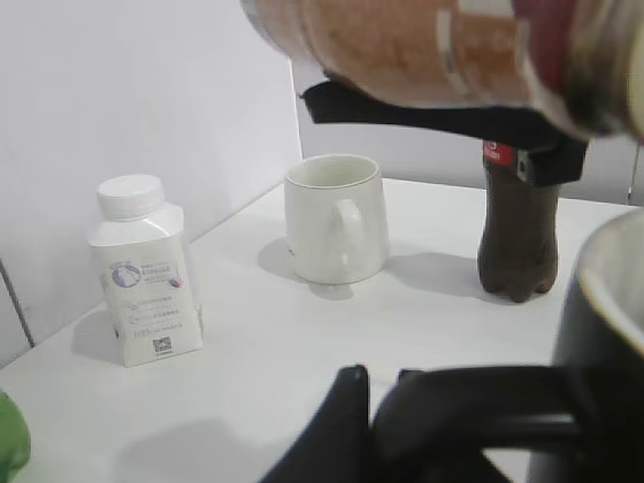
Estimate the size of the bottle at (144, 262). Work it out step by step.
Actual size ≈ 13.0 cm
Edges: (123, 176), (168, 356)
Size in the image = √((168 - 123)² + (356 - 176)²) = 186 px
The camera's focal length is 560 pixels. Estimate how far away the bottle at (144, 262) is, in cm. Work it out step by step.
Depth = focal length × actual size / size in the image = 560 × 13.0 / 186 = 39.1 cm
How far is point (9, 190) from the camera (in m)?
0.40
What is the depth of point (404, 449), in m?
0.08
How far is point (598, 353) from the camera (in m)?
0.08
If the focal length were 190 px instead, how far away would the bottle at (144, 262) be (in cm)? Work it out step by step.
Depth = focal length × actual size / size in the image = 190 × 13.0 / 186 = 13.3 cm
